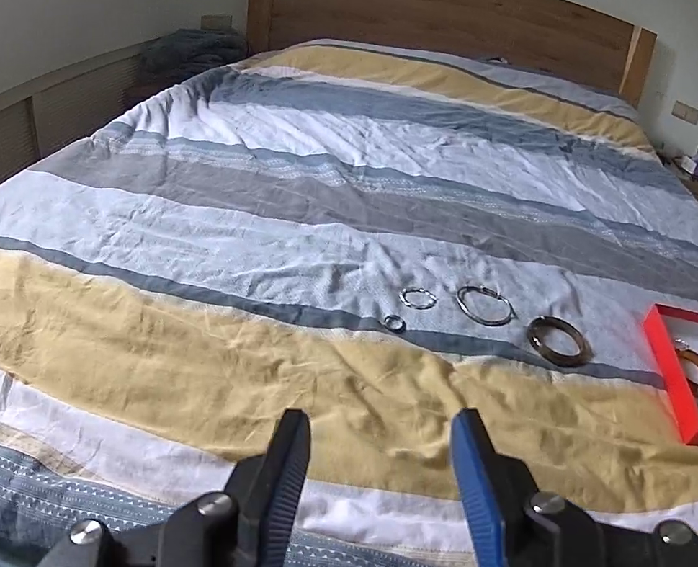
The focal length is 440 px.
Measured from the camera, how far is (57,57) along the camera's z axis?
1211 millimetres

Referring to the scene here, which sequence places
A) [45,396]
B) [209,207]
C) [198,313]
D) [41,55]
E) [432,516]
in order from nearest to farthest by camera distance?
[432,516] < [45,396] < [198,313] < [209,207] < [41,55]

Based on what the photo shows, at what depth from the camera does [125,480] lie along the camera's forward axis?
0.29 meters

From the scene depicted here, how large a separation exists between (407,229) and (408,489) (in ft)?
1.30

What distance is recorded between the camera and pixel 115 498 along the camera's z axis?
0.26m

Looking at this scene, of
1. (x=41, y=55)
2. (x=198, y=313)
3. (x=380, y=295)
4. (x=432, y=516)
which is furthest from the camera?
(x=41, y=55)

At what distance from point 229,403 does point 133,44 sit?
6.350 ft

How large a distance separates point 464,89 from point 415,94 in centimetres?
21.1

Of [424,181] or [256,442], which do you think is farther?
[424,181]

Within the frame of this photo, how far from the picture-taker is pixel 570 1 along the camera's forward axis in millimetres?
1497

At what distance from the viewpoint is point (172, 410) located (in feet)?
1.16

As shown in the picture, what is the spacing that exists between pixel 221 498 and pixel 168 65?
6.742 ft

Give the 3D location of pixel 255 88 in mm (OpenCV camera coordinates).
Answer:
(-301, -613, 1276)

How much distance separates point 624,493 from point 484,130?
1.03 meters

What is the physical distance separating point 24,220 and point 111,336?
326 millimetres

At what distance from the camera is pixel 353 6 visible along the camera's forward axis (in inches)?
65.99

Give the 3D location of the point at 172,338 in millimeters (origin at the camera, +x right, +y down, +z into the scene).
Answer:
(-177, 53, 415)

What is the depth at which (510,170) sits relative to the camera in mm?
904

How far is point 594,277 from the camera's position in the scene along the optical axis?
58.0cm

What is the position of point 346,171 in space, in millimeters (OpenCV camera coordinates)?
(-7, -200, 778)

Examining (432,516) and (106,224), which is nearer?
(432,516)

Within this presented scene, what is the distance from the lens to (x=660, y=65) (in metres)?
1.55

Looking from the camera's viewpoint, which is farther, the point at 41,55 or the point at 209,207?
the point at 41,55
